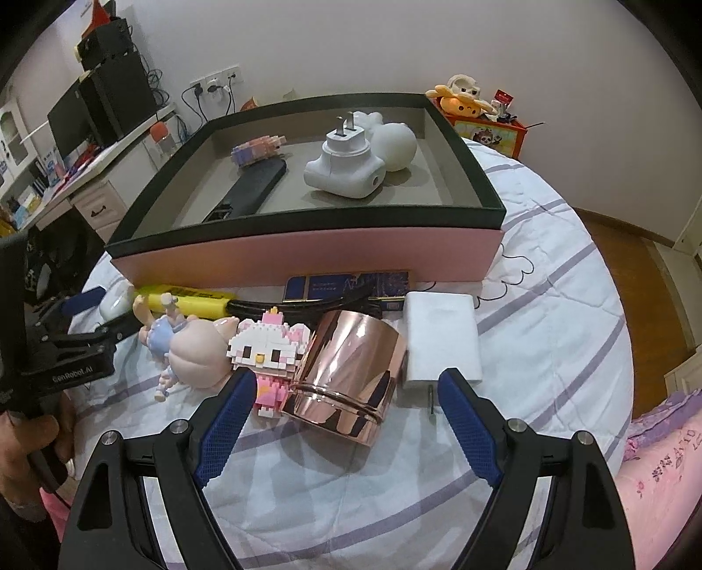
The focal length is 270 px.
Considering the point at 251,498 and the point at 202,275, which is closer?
the point at 251,498

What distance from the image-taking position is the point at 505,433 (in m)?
0.066

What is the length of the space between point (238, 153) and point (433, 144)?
20.7 cm

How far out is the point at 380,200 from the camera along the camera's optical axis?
0.215 metres

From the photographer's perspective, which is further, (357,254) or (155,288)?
(155,288)

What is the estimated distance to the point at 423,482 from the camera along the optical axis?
10.6 cm

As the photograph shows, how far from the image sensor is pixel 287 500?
0.107 meters

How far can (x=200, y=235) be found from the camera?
0.143 meters

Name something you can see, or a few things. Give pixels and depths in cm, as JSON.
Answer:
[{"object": "rose-gold cup", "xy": [351, 373], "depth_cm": 10.6}]

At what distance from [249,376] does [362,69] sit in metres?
1.142

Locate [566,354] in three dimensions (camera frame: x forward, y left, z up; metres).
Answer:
(0.129, -0.142, -0.035)

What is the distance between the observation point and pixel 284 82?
31.86 inches

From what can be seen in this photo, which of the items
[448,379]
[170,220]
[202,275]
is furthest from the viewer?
[170,220]

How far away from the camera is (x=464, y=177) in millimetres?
170

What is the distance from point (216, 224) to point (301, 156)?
0.592 ft

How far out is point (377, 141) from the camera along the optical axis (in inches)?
8.01

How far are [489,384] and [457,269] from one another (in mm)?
73

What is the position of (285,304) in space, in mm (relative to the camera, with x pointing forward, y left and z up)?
(157, 35, -2)
